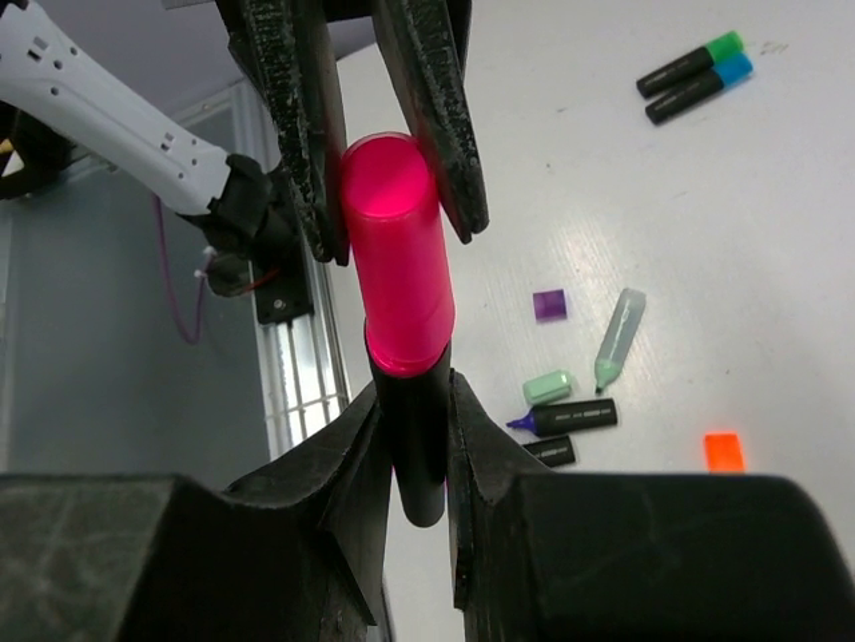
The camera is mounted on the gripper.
Measured along its longest side, the pink cap at (390,199) is about 4 cm.
